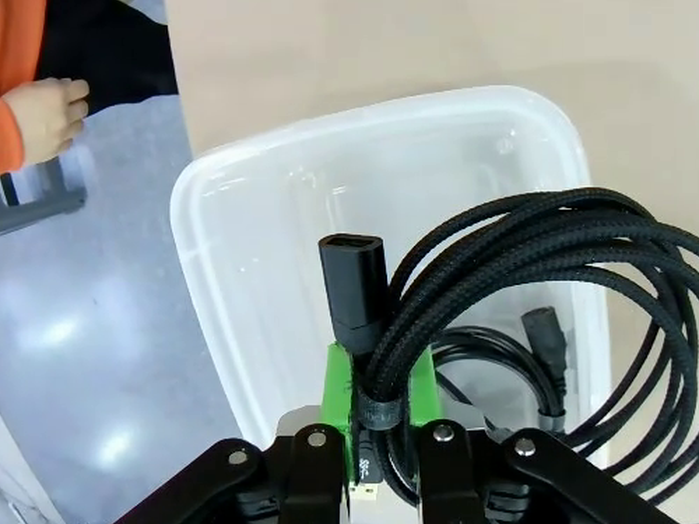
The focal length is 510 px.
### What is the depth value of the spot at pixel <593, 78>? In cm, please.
27.2

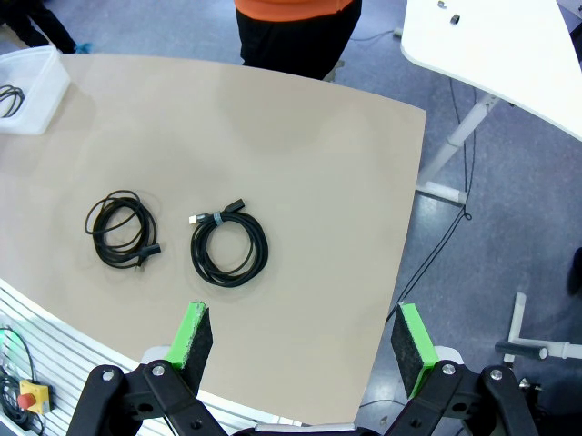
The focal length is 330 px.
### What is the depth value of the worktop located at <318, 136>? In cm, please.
57.6

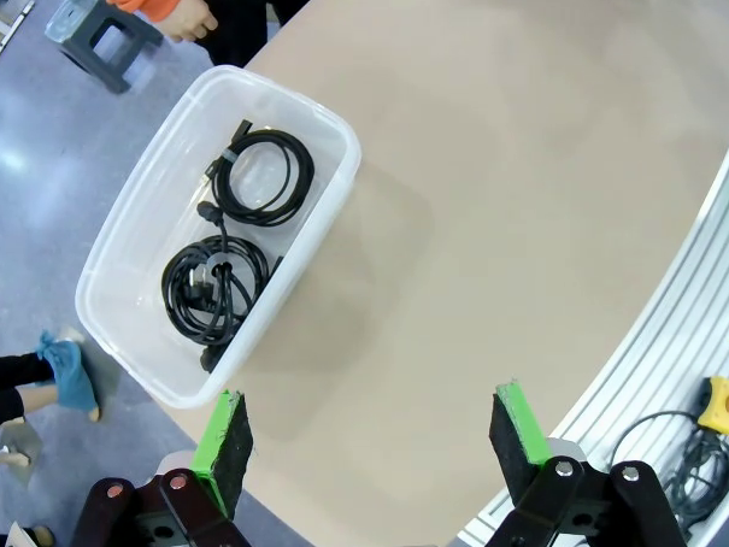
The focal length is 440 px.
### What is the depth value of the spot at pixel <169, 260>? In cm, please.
52.2

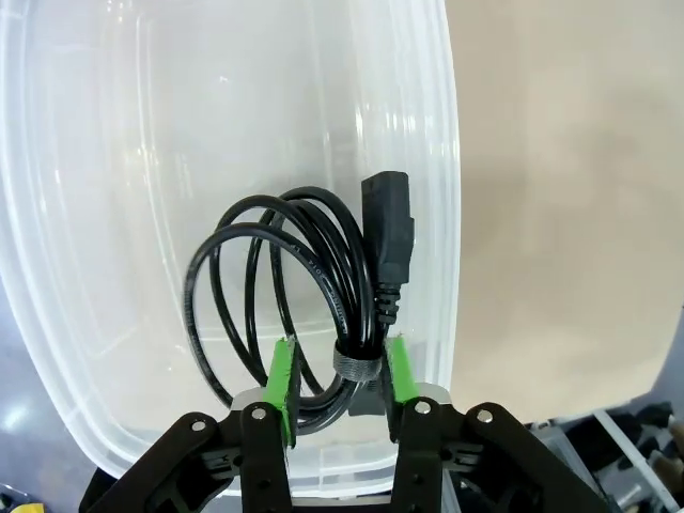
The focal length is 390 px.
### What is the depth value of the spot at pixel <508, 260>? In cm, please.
27.0

